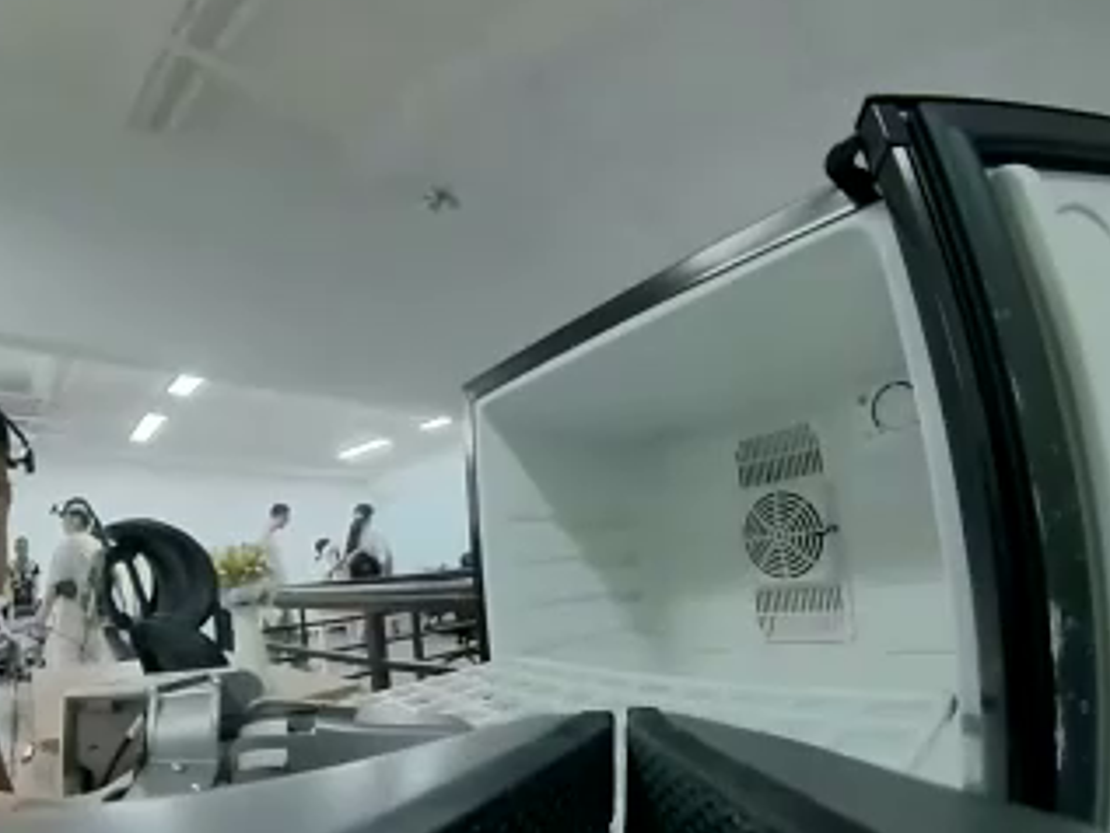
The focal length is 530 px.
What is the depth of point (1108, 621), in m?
0.139
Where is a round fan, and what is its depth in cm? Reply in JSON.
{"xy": [786, 533], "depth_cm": 46.6}
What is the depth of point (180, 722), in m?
0.146
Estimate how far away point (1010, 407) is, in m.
0.157
